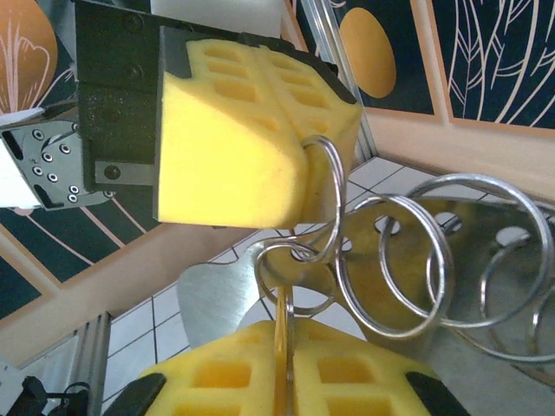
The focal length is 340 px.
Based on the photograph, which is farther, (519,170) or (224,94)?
(519,170)

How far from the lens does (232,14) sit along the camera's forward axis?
0.133 m

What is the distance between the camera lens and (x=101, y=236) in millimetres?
714

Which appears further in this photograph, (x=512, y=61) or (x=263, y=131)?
(x=512, y=61)

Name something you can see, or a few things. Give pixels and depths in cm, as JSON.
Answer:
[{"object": "key", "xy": [281, 325], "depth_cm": 7.9}]

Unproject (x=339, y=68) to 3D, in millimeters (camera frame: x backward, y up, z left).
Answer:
(-752, 316, -137)

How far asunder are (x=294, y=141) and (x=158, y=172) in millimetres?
33

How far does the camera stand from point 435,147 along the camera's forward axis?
64.6 centimetres

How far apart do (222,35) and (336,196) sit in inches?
3.16

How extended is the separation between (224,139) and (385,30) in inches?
25.27

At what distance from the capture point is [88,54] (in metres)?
0.107

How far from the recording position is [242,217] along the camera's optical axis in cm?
7.0

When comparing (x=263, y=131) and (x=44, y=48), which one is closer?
(x=263, y=131)

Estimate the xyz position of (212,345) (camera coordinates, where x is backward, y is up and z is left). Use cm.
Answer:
(-7.5, -2.9, 1.4)

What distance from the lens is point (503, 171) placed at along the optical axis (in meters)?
0.534

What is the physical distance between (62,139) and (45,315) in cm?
70.3

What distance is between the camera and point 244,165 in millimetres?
67

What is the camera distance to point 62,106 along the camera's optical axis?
0.747 ft
